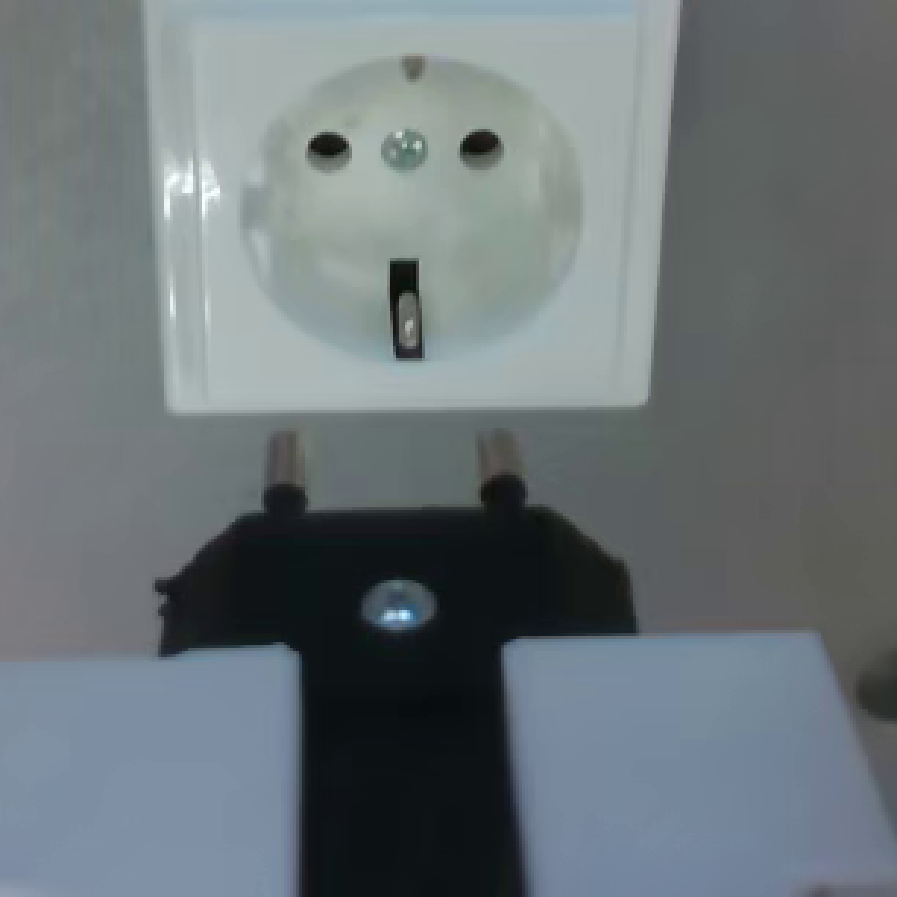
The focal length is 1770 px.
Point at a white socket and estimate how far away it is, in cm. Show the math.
Location: (414, 30)
Opposite edges: (152, 123), (665, 115)
Size in pixels = √((665 - 152)² + (123 - 115)²) = 513 px
Real size ≈ 5.8 cm
Distance = focal length × real size / size in pixels = 1770 × 5.8 / 513 = 20.0 cm
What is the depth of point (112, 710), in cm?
10.6
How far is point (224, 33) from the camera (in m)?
0.196
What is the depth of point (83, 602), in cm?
29.3
